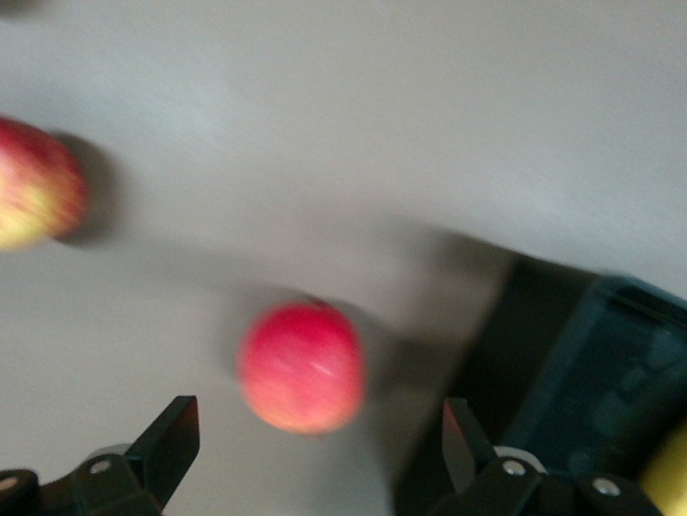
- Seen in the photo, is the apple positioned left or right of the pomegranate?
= left
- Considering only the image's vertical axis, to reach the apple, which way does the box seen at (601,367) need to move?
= up
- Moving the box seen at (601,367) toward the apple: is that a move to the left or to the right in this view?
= left
